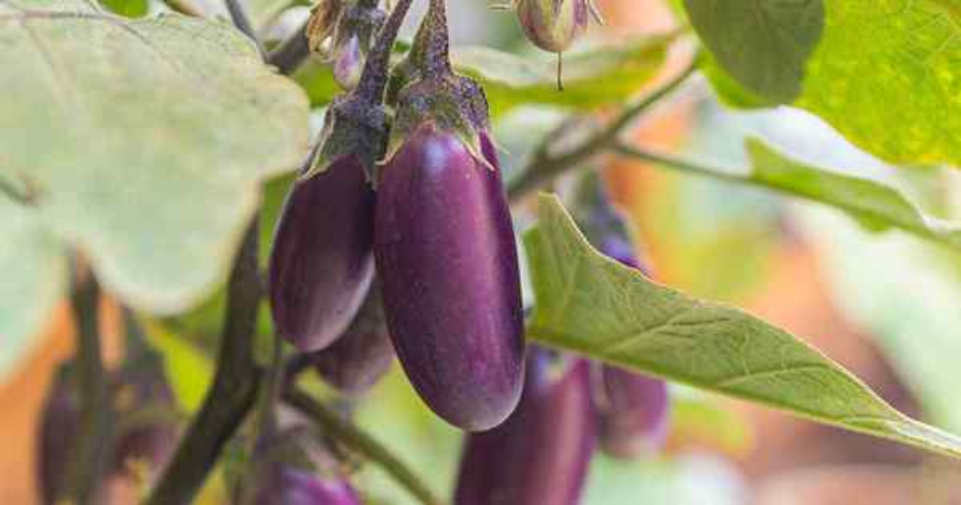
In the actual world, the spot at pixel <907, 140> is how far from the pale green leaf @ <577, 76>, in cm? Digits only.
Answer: 14.9
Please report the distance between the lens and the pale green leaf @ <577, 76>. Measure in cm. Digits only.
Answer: 87.5
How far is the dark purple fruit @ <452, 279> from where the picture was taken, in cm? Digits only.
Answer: 65.3
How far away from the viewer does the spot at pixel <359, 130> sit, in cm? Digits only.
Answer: 69.7
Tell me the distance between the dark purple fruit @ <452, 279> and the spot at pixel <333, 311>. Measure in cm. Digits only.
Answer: 6.1
